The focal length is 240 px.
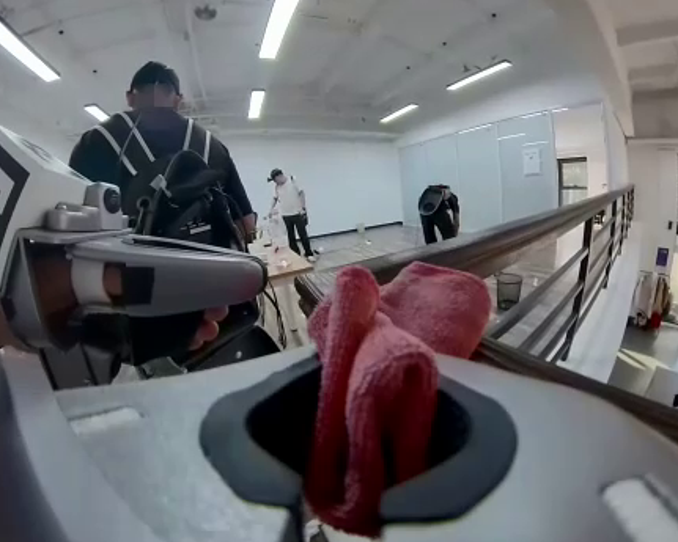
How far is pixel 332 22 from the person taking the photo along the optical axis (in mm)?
2198

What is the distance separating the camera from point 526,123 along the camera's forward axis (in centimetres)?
289.6

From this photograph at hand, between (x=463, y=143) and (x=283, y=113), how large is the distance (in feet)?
12.972

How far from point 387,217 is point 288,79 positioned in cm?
407.5

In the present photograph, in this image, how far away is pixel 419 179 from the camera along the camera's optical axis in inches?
212.91

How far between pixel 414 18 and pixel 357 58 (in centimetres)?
134.9

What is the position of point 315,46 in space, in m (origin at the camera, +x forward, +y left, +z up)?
(2.723, 0.471, 3.470)

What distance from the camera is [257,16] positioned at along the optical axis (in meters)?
1.898

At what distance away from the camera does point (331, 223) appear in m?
5.688

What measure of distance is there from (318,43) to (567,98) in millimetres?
4201

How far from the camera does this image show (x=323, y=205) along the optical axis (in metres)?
5.483

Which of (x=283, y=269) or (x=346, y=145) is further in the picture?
(x=346, y=145)

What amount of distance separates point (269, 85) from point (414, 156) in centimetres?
377.8

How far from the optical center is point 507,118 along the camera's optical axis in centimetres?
314.2

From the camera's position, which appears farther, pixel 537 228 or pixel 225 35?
pixel 225 35

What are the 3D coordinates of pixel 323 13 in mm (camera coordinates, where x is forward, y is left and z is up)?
(1997, 310, 3285)

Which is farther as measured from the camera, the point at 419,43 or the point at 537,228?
the point at 419,43

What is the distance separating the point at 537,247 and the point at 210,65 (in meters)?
4.703

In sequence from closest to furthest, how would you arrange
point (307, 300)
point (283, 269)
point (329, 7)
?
point (307, 300) < point (283, 269) < point (329, 7)

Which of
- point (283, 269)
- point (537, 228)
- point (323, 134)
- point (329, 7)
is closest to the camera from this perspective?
point (537, 228)

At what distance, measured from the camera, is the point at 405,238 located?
500.4cm

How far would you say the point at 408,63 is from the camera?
3330 millimetres

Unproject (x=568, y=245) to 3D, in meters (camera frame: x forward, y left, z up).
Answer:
(2.872, -3.739, 0.252)
